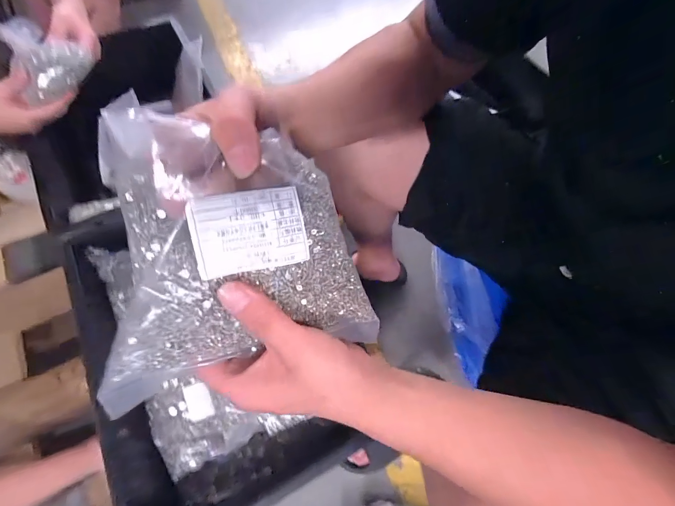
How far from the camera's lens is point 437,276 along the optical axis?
0.815 metres

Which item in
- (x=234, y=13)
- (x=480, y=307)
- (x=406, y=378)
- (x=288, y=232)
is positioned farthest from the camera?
(x=234, y=13)

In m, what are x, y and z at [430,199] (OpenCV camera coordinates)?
(0.139, -0.080, 0.469)

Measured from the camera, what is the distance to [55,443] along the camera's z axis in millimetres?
609

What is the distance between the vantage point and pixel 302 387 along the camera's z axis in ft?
0.677

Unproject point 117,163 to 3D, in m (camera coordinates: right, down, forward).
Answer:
(-0.476, -0.194, 0.680)

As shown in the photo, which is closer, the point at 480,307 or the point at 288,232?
the point at 288,232

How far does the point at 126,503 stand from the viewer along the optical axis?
1.343 ft

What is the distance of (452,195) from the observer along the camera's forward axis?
461 millimetres

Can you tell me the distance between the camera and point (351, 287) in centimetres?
24.1

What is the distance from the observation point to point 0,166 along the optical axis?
666 millimetres

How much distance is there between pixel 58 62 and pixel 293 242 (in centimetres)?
55.1

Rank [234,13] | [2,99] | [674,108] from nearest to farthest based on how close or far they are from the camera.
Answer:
[674,108], [2,99], [234,13]

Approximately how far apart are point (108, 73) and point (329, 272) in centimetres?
86.4

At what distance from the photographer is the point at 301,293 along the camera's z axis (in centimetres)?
22.1

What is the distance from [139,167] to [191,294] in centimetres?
65.8

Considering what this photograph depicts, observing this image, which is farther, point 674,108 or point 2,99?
point 2,99

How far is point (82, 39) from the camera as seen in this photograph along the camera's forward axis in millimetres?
511

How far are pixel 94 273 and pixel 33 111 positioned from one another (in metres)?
0.263

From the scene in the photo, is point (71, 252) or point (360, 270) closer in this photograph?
point (71, 252)

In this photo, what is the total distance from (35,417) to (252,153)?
67.7 cm

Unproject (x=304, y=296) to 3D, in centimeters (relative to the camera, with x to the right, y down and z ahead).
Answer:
(-2.4, 3.1, 22.2)

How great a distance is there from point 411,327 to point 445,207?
0.416 meters
